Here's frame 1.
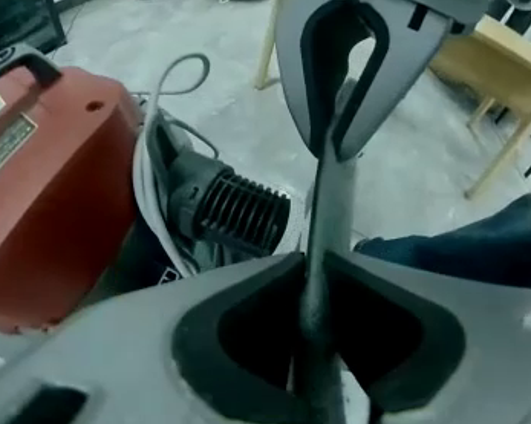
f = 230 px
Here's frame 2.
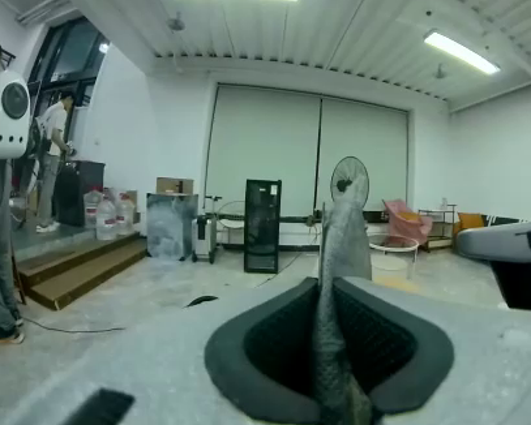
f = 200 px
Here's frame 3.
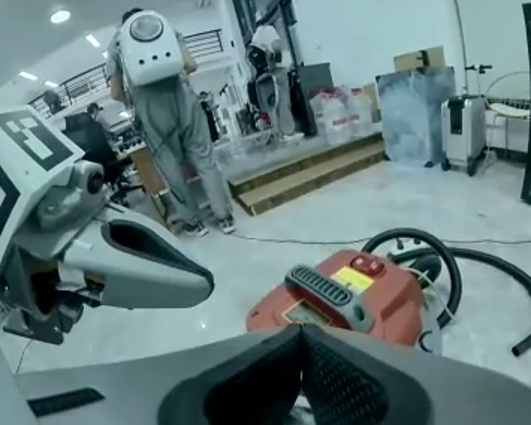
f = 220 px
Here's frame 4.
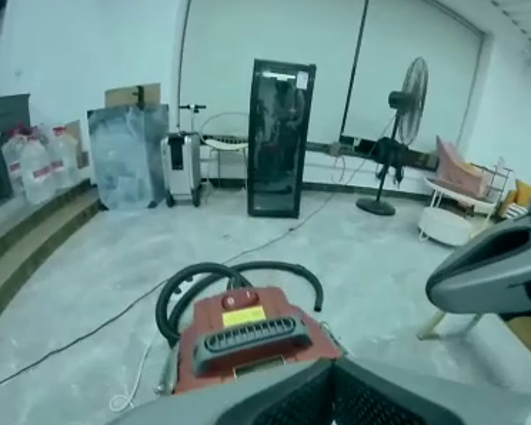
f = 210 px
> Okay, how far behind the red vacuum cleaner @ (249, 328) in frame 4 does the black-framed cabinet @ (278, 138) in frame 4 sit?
1.241 m
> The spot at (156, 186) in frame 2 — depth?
3.018 m
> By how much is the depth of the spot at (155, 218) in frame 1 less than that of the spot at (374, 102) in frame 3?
2.259 m
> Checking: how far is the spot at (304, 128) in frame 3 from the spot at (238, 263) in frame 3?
2.229 m
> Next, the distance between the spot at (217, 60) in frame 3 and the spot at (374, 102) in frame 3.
6.065 m
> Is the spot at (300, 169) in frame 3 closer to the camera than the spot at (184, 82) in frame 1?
no
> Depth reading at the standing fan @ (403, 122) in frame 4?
1.713 m
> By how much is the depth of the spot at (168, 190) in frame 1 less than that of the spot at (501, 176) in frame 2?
1.506 m
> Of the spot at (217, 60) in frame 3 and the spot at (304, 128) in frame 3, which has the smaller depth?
the spot at (304, 128) in frame 3
